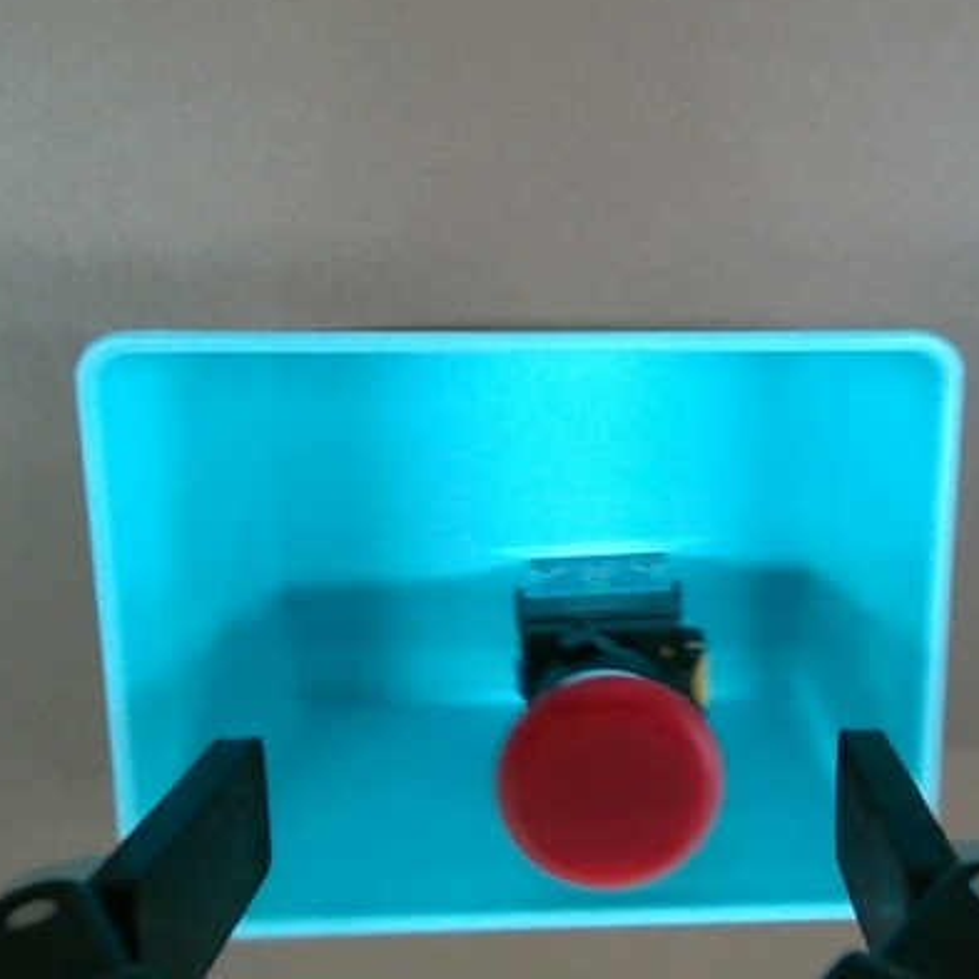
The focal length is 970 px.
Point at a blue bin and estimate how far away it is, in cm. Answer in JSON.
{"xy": [140, 606], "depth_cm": 16.8}
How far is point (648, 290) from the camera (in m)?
0.224
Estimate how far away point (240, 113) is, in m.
0.213
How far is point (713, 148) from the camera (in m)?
0.219
